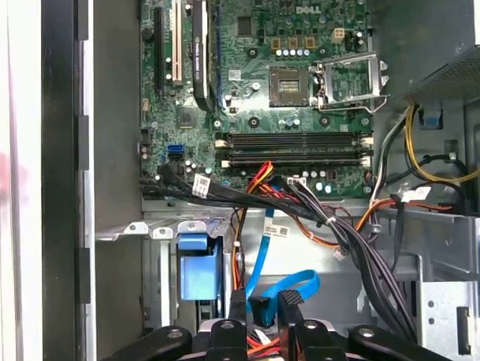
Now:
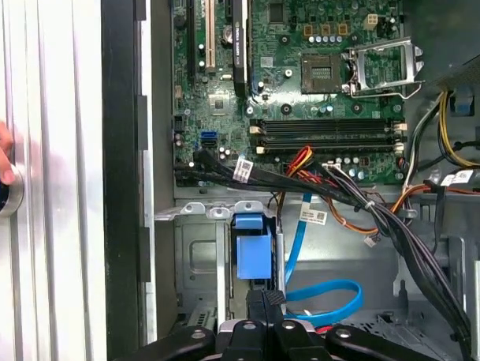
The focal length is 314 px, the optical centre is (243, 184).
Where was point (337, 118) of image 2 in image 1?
[305, 131]
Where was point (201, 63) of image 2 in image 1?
[168, 76]
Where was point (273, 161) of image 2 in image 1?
[240, 174]
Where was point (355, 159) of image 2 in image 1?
[322, 173]
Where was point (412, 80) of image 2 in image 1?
[378, 94]
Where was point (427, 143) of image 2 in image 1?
[396, 156]
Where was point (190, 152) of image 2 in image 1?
[157, 165]
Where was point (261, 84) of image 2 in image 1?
[228, 97]
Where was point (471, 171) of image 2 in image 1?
[429, 188]
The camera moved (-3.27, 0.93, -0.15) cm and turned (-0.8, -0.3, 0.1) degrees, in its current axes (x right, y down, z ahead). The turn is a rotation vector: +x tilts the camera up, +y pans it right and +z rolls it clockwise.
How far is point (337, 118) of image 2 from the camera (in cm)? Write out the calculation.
Same point in image 1: (305, 131)
Lens distortion: small
Without the rotation = (305, 131) rotated by (0.8, 0.3, -0.1) degrees = (307, 126)
Parallax in x = 307 − 337 = -30 px
Pixels from centre = 307 − 243 = 64 px
Depth = (focal length × move right − pixels from centre × move ahead) / parallax = (314 × (-3.27) − 64 × (-0.15)) / (-30) = (-1026.78 − (-9.6)) / (-30) = -1017.18 / (-30) = 33.9 cm
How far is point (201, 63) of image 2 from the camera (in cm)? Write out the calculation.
Same point in image 1: (168, 76)
Lens distortion: small
Without the rotation = (168, 76) rotated by (0.8, 0.3, -0.1) degrees = (169, 71)
Parallax in x = 169 − 201 = -32 px
Pixels from centre = 169 − 243 = -74 px
Depth = (focal length × move right − pixels from centre × move ahead) / parallax = (314 × (-3.27) − (-74) × (-0.15)) / (-32) = (-1026.78 − 11.1) / (-32) = -1037.88 / (-32) = 32.4 cm
